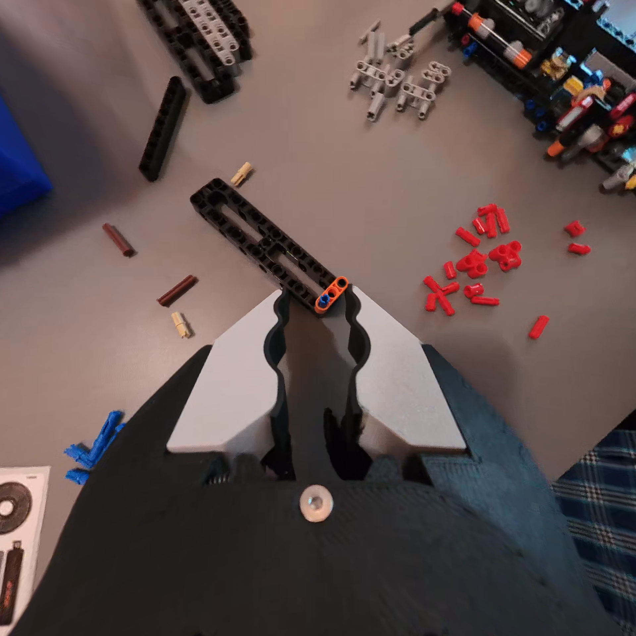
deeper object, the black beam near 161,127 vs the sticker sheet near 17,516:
the black beam
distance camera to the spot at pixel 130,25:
188 millimeters
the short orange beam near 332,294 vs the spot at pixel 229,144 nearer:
the short orange beam near 332,294
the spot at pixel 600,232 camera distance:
170 millimeters
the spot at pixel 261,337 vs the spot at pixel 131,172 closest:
the spot at pixel 261,337
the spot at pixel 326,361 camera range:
152 millimeters
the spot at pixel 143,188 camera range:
167 millimeters
